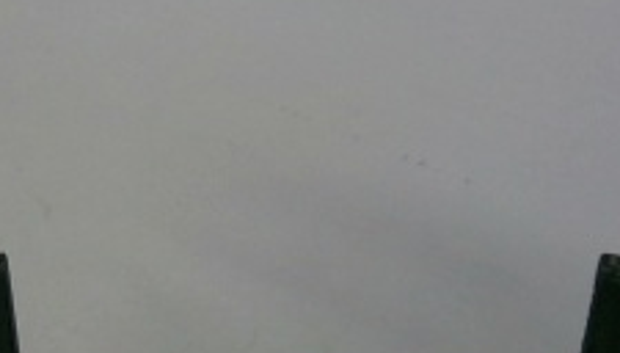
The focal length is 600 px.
camera distance: the point at column 290, row 100 less than the point at column 133, row 285? Answer: no
Looking from the camera, how much further away is the point at column 141, row 53 than the point at column 588, row 153? Answer in a sentence. Answer: It's 1.4 in farther away.
does the point at column 219, row 183 exceed 5.2 in in distance from the camera Answer: yes
